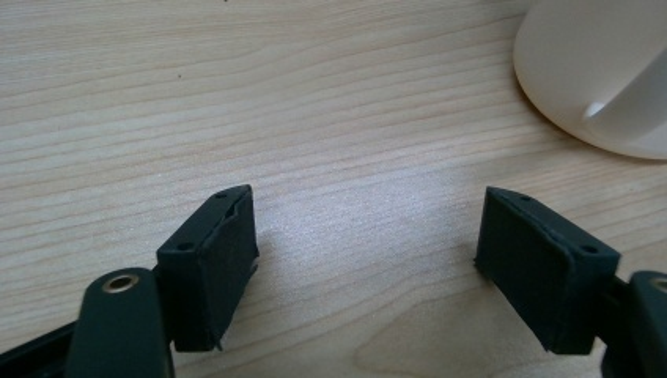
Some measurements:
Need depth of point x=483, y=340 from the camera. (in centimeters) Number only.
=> 9.4
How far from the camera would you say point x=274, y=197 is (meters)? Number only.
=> 0.116
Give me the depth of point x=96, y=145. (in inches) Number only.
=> 5.0
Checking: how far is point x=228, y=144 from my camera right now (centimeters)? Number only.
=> 12.7
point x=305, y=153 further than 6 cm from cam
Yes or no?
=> yes
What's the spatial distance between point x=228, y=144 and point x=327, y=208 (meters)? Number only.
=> 0.046
